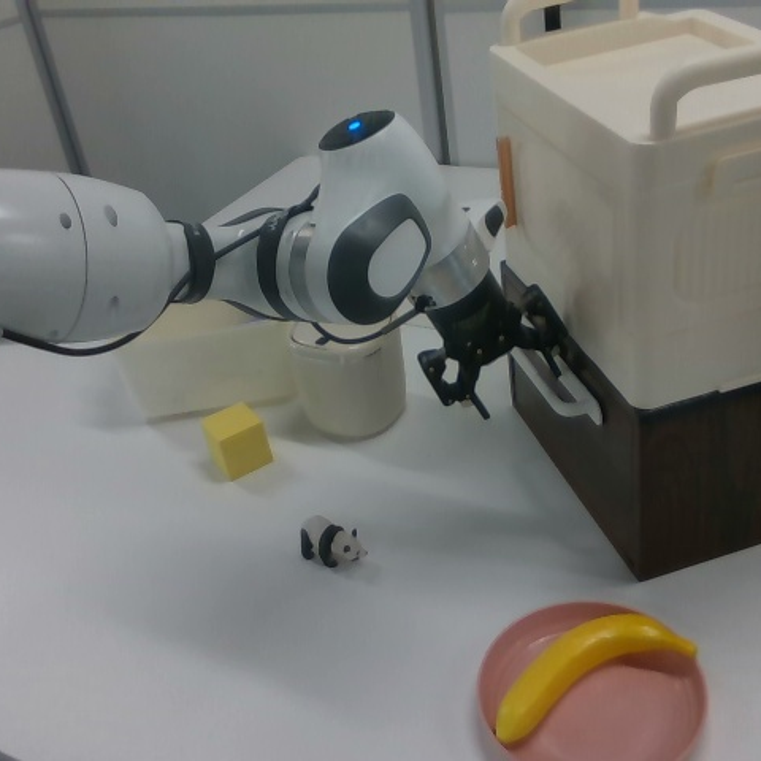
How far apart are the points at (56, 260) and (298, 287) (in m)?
0.24
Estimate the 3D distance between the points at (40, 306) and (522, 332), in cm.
51.9
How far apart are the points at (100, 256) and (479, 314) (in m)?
0.40
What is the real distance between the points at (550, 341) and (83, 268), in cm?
51.8
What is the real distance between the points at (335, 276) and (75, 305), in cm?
22.5
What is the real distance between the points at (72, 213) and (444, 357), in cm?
44.9
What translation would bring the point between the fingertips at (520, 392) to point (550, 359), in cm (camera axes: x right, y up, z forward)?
2.7, 3.4, -3.1
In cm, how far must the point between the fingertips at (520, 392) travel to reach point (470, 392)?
6.5
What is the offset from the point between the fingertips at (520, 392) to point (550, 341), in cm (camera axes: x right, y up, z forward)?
2.6, 5.1, -3.9
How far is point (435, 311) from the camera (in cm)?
89.4
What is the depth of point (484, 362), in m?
0.96
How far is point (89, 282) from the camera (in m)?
0.58
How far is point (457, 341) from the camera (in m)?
0.91
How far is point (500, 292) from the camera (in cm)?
90.8
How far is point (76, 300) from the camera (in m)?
0.58
